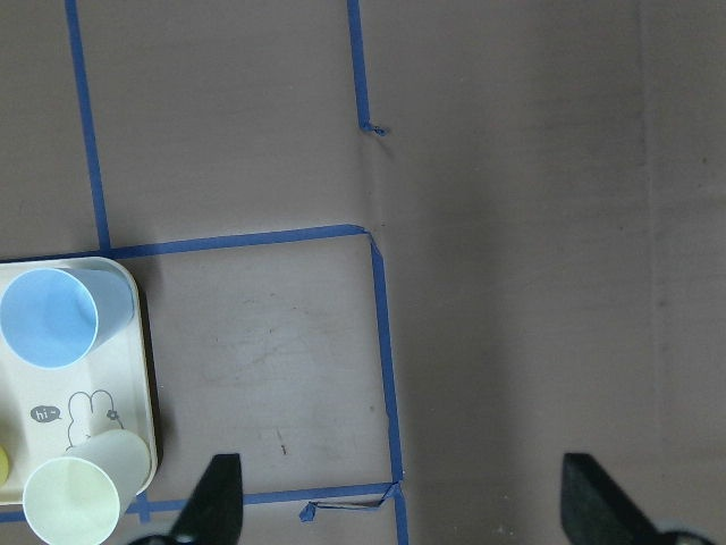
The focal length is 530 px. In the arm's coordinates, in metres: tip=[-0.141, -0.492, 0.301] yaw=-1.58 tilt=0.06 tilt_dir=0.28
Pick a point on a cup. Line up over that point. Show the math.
Cup: pixel (76, 496)
Spot straight below the gripper: (389, 320)
Error right in the image ~ -0.275 m
Error up in the image ~ -0.146 m
Image right, in the arm's axes = (cos(yaw), sin(yaw)) = (cos(-1.58), sin(-1.58)) = (-0.009, -1.000)
Image up, in the arm's axes = (-sin(yaw), cos(yaw)) = (1.000, -0.009)
Move = error right * image right + error up * image up = -0.275 * (-0.009, -1.000) + (-0.146) * (1.000, -0.009) = (-0.144, 0.276) m
Goal = tip + move = (-0.141, -0.492) + (-0.144, 0.276) = (-0.285, -0.216) m
Length of the move = sqrt((-0.144)**2 + 0.276**2) = 0.311 m
Lined up before moving (within 0.02 m)? 0.311 >= 0.02, so no
